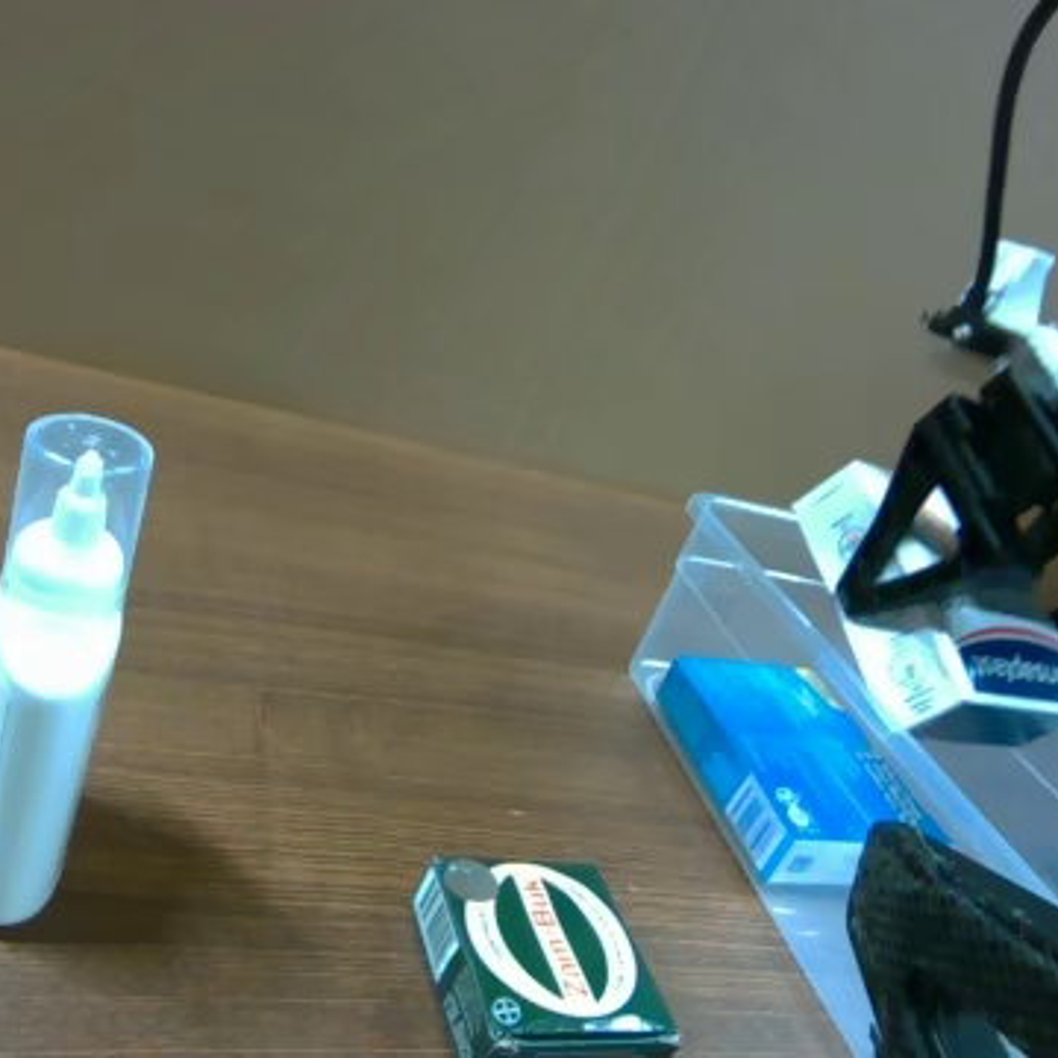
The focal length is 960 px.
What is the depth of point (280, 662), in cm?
40.4
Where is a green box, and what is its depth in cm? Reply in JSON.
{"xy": [530, 953], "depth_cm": 28.1}
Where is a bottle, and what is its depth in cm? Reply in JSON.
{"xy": [54, 642], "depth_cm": 21.9}
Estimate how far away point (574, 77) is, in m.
0.54
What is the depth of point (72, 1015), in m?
0.25
